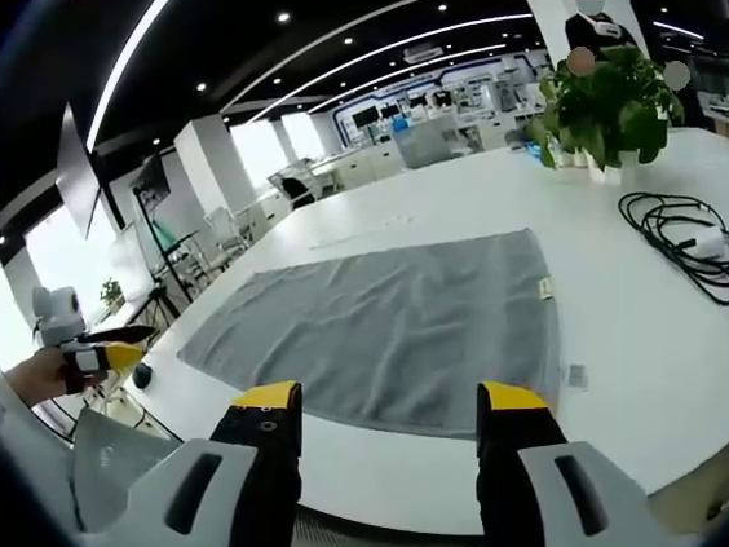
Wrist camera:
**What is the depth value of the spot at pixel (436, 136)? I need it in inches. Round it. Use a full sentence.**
Looking through the camera, the spot at pixel (436, 136) is about 91 inches away.

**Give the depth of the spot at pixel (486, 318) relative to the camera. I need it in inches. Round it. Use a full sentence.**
The image puts the spot at pixel (486, 318) at a depth of 11 inches.

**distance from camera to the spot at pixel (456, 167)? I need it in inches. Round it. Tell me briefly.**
The spot at pixel (456, 167) sits 36 inches from the camera.

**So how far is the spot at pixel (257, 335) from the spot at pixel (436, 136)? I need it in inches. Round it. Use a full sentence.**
Between the spot at pixel (257, 335) and the spot at pixel (436, 136), the distance is 98 inches.

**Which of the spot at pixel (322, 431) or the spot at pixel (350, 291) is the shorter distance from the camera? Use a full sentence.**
Comparing how far the spot at pixel (322, 431) and the spot at pixel (350, 291) are from the camera, the nearer is the spot at pixel (322, 431).

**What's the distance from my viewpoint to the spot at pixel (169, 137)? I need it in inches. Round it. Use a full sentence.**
The distance from the camera to the spot at pixel (169, 137) is 145 inches.

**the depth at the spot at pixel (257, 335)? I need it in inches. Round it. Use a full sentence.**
In camera coordinates, the spot at pixel (257, 335) has a depth of 18 inches.

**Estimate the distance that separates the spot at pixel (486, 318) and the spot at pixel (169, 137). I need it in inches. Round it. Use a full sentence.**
The vector from the spot at pixel (486, 318) to the spot at pixel (169, 137) has a length of 226 inches.

